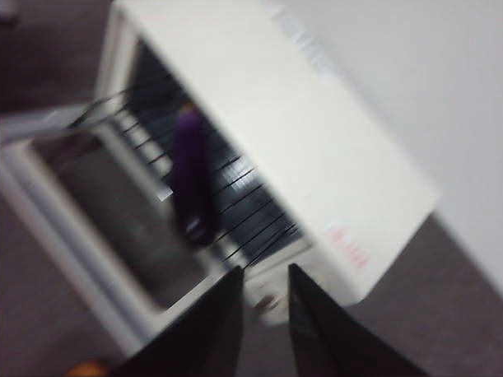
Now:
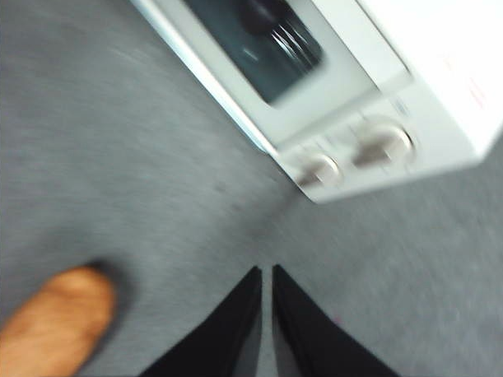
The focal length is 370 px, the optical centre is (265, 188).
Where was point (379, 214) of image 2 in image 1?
hidden
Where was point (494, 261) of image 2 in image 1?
out of view
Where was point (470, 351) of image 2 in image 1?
out of view
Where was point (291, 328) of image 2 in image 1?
on the gripper
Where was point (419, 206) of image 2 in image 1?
hidden
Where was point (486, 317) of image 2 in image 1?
out of view
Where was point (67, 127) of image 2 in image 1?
[89, 260]
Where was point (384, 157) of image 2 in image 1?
hidden
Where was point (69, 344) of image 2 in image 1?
out of view
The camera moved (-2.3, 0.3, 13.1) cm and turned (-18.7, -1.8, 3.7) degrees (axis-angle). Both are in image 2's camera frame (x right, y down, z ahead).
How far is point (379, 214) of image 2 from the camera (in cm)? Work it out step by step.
Same point in image 1: hidden, so can't triangulate
Estimated depth ≈ 43.2 cm
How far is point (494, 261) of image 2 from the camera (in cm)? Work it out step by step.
Same point in image 1: out of view, so can't triangulate
Estimated depth ≈ 49.9 cm
